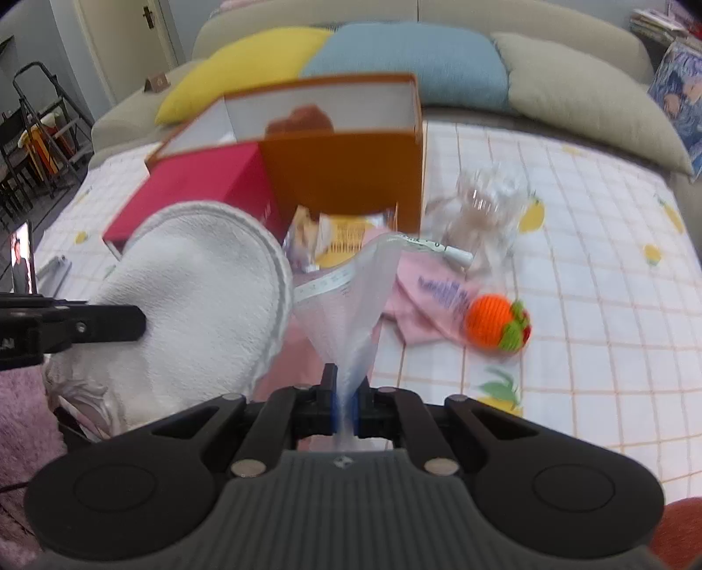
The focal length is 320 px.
In this photo, of pixel (428, 95) and pixel (509, 334), the one closer to the camera is pixel (509, 334).
From the lens, pixel (214, 266) is about 150 millimeters away.
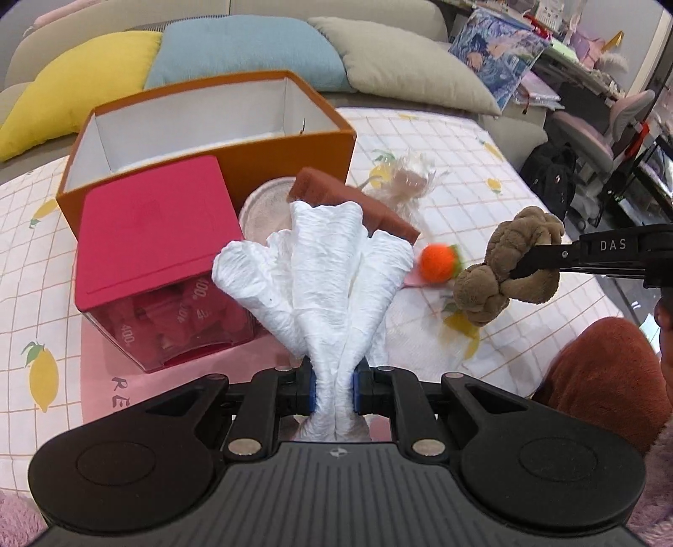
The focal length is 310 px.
In this photo, of pixel (131, 188) and pixel (161, 92), the one closer to the camera is pixel (131, 188).
From the lens, pixel (412, 346) is about 288 millimeters away.
